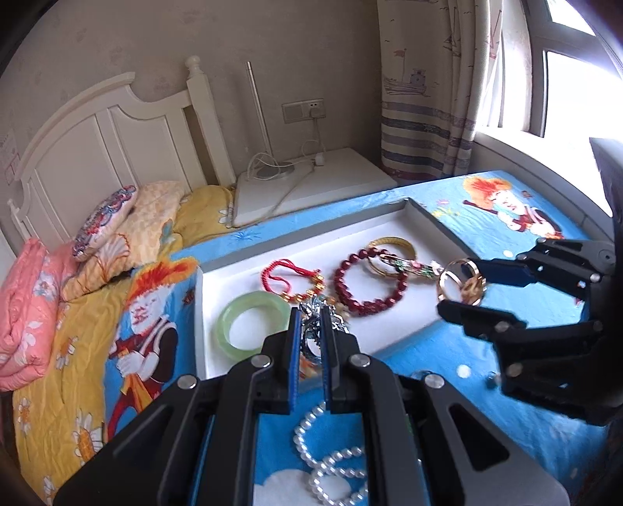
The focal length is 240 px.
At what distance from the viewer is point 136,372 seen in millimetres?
196

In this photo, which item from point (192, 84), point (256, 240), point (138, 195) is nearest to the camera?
point (256, 240)

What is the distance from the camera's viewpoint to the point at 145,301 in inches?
10.91

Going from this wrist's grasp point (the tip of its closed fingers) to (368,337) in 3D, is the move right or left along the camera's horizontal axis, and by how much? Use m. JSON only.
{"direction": "right", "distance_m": 0.052}

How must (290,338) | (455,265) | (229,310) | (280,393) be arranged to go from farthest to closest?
(229,310), (455,265), (290,338), (280,393)

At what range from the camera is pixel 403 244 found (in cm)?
27.3

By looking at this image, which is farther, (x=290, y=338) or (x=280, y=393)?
(x=290, y=338)

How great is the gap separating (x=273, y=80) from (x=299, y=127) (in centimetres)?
23.7

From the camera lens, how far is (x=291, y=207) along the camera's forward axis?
0.678 m

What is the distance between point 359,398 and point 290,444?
0.440 ft

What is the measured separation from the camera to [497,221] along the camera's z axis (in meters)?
0.288

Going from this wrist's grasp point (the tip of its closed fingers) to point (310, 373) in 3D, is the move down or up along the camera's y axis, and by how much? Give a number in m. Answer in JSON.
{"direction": "down", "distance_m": 0.061}

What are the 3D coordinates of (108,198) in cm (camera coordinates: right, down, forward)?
(-78.9, -22.5, 67.2)

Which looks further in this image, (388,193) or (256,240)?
(388,193)

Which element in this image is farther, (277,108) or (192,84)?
(277,108)

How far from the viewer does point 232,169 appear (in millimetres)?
921

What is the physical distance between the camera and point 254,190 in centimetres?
79.4

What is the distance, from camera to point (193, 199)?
0.821m

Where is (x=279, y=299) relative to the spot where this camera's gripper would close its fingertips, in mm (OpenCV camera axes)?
(-30, 6, 97)

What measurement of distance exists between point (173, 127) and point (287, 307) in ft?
2.980

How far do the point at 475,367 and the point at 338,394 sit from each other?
176 mm

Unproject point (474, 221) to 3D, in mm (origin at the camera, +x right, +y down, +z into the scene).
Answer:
(245, -52, 297)

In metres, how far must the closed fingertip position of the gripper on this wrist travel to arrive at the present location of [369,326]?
0.101

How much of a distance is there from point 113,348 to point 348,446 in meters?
0.305

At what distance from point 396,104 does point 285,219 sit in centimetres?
61.2

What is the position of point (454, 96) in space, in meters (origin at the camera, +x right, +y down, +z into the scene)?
(0.409, -0.455, 0.478)

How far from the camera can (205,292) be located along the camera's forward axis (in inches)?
10.05
